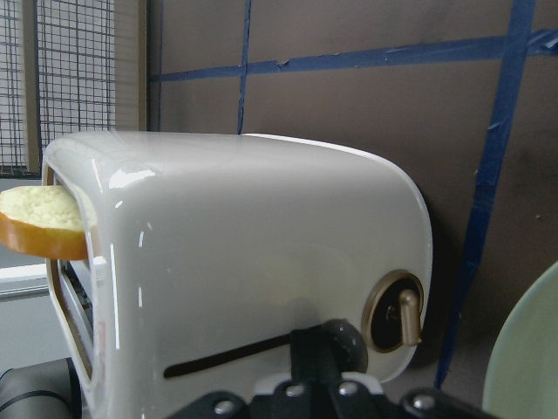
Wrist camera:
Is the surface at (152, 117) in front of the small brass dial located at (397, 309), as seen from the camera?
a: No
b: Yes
a: No
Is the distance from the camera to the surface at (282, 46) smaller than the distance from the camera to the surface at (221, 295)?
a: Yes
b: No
b: No
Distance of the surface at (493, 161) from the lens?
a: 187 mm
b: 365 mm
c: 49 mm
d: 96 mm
a: 187 mm
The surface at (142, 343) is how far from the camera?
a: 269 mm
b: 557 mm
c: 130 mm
c: 130 mm
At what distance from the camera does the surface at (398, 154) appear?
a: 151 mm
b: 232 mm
b: 232 mm
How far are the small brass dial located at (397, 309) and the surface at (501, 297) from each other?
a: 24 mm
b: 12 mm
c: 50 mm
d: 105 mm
c: 50 mm
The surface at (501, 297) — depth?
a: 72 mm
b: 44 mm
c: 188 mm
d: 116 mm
c: 188 mm
